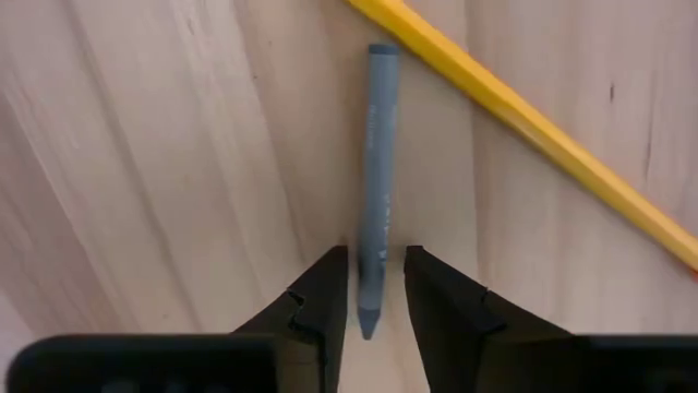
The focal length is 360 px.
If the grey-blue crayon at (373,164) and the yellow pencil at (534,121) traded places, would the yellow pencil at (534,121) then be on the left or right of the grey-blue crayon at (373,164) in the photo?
Left.
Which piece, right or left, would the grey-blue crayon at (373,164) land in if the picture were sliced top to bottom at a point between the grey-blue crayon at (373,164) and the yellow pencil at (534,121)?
Left.
